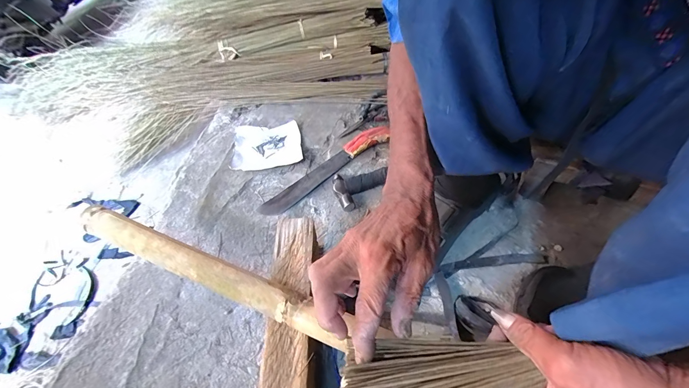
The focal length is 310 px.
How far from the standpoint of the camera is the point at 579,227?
19.70 inches

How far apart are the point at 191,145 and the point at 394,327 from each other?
118.2cm

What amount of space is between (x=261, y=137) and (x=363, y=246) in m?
0.481

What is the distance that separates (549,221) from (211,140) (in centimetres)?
70.0

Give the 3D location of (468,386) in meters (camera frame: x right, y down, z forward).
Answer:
(0.093, 0.143, 0.229)

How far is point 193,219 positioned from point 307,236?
0.809ft

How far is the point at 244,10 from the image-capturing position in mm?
843

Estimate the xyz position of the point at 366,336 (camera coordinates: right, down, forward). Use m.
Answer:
(0.018, 0.116, 0.252)

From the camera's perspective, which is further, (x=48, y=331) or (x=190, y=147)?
(x=190, y=147)

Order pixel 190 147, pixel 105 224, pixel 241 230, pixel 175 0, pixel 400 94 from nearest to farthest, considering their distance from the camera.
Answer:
pixel 400 94 < pixel 105 224 < pixel 241 230 < pixel 175 0 < pixel 190 147

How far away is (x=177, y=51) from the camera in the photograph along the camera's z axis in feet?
2.813

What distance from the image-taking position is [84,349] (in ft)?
1.410

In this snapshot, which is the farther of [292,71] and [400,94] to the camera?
[292,71]

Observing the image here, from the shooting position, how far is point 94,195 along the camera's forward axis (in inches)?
44.41

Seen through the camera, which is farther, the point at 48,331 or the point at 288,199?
the point at 48,331

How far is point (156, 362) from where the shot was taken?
1.363 ft

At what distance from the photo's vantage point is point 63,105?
3.039ft

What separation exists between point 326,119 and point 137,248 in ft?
1.476

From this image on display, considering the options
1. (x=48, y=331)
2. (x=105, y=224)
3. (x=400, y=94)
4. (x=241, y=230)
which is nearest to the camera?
(x=400, y=94)

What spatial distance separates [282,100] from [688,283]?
2.443 ft

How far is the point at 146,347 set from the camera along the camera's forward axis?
16.84 inches

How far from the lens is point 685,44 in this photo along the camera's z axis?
0.248 metres

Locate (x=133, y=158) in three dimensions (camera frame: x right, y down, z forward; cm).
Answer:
(-75.4, -12.8, 109.7)
